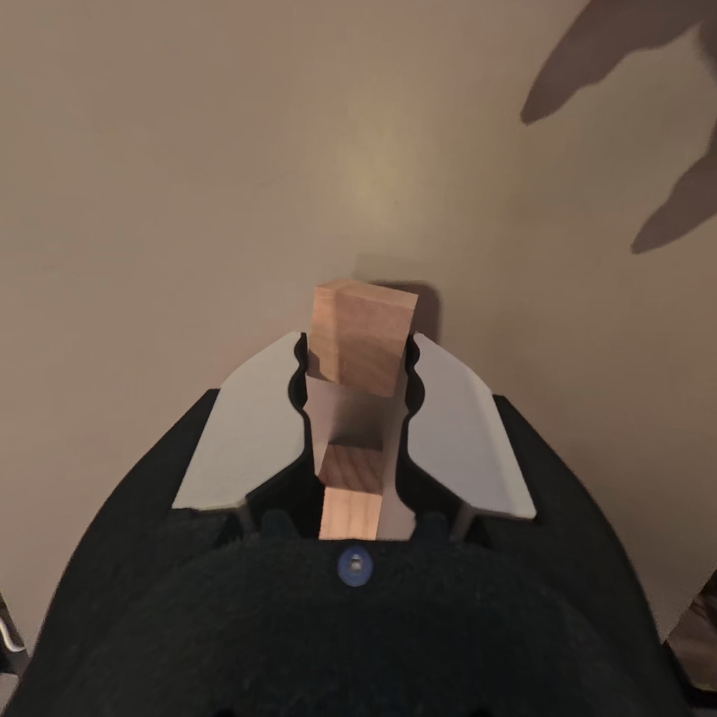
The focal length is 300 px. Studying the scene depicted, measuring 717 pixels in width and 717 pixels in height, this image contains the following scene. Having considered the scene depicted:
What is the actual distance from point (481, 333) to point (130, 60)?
0.217m

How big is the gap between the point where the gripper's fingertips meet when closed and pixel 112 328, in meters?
0.158

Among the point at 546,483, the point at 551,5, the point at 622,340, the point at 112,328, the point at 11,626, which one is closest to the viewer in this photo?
the point at 546,483

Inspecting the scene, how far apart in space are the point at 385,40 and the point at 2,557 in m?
0.477

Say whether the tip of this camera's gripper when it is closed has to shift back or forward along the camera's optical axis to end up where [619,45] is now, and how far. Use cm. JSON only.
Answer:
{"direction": "back", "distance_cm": 1.8}

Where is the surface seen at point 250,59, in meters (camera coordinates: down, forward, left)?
(-0.136, 0.137, 0.049)

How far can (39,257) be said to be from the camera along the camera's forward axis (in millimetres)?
175

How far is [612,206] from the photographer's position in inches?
5.67

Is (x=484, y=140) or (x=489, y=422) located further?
(x=484, y=140)

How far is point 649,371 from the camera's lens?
16.9 cm

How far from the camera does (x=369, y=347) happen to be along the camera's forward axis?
119 mm

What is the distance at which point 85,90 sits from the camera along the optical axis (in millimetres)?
146

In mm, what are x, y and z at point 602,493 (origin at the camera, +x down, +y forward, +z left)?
(88, 197, -160)

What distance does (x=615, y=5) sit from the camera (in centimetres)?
12.1

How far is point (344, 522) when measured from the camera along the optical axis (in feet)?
0.568

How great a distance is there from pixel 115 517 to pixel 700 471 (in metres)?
0.291

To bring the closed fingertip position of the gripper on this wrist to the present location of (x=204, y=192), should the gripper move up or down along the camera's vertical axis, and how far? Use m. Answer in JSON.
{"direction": "up", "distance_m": 0.077}

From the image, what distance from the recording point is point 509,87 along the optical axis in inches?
5.22

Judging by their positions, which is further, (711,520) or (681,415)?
(711,520)

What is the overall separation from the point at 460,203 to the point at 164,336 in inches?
7.28

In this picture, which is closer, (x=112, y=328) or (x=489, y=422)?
(x=489, y=422)

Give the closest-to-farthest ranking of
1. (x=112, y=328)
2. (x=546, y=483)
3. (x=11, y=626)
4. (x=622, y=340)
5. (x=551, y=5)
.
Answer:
(x=546, y=483) → (x=551, y=5) → (x=622, y=340) → (x=112, y=328) → (x=11, y=626)

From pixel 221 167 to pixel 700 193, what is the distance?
229mm

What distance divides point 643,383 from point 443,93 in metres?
0.186

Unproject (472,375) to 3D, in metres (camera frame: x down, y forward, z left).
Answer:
(0.006, 0.101, -0.038)

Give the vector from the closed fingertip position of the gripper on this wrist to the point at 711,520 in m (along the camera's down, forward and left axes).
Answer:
(0.115, 0.053, -0.232)

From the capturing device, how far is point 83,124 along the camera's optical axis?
150mm
